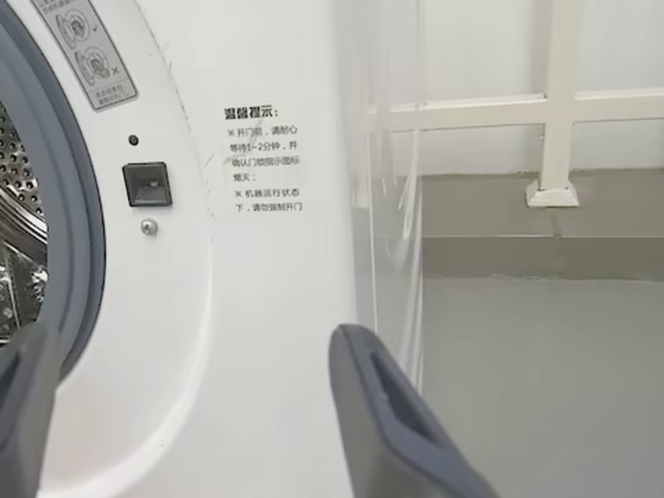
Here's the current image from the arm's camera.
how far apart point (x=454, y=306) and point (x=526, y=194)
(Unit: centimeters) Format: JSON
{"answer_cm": 22.6}
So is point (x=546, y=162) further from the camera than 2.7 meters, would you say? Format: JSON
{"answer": false}
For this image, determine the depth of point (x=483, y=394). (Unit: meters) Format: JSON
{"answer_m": 0.888}
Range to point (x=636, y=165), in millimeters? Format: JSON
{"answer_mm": 1157}
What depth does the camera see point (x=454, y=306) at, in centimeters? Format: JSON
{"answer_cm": 106.5}
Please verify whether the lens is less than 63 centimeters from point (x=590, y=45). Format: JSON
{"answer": false}
